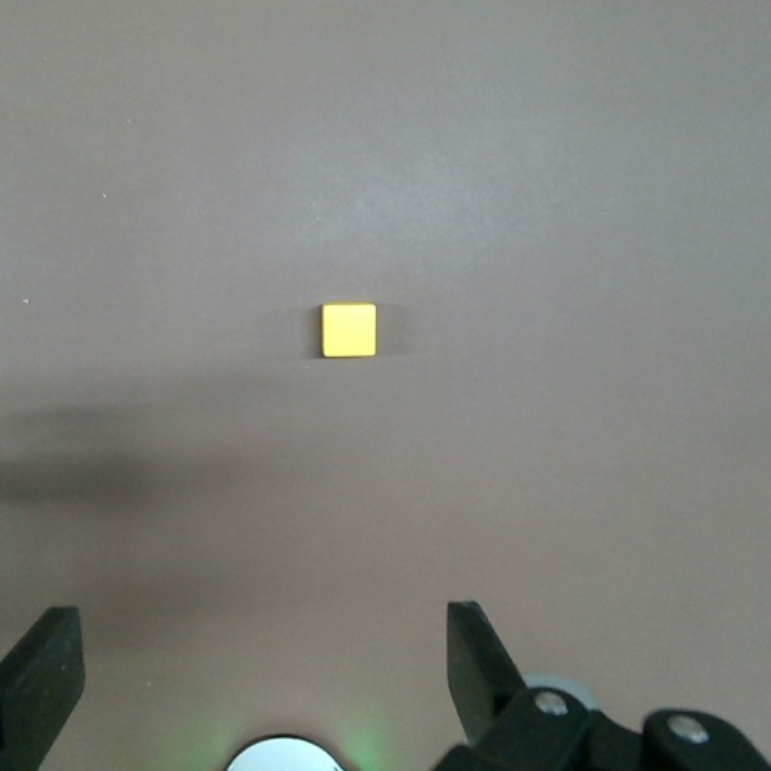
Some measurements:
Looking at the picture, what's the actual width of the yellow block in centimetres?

5.2

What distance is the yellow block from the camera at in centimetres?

63.0

